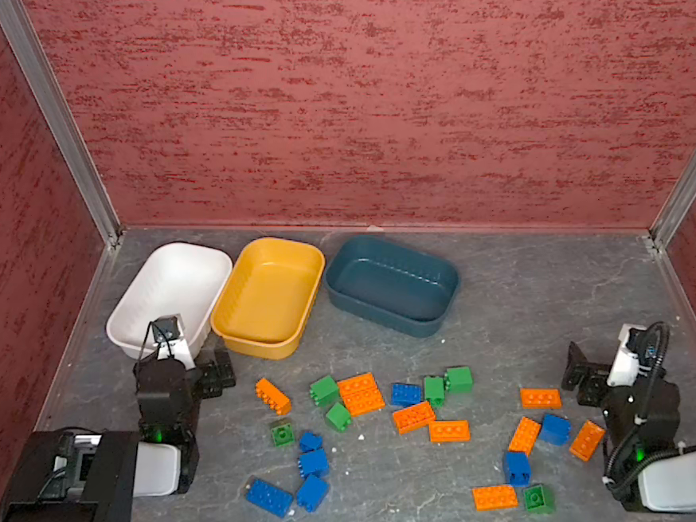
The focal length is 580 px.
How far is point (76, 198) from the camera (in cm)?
115.6
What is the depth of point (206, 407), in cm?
98.5
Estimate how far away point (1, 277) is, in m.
0.908
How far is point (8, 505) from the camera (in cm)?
47.2
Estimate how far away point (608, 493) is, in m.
0.888
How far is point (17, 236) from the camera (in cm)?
94.8
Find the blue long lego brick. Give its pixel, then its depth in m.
(263, 495), 0.868 m
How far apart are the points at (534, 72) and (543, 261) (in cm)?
38.9
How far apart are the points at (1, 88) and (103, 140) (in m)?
0.214
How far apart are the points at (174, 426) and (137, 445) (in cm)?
21.3
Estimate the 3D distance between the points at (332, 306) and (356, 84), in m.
0.404
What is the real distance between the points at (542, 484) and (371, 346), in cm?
36.8
